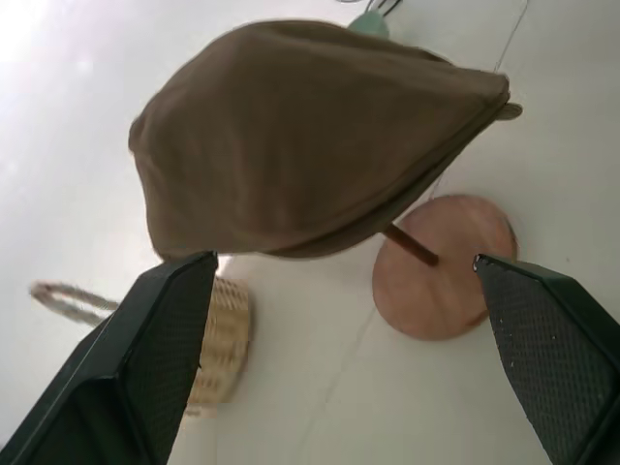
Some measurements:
further back: point (179, 100) or point (423, 297) = point (423, 297)
the thin rod at (413, 243) distance from viewpoint (centimeters) = 33.2
point (284, 64) depth from viewpoint (centimeters) = 17.6
